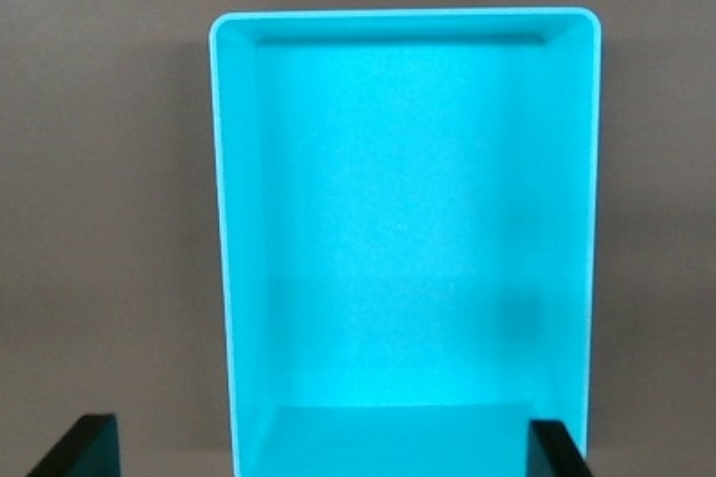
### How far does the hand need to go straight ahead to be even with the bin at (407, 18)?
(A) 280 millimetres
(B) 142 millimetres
(A)

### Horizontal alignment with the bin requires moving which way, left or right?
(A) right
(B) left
(A)

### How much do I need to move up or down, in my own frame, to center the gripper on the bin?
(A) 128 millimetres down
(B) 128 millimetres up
(B)

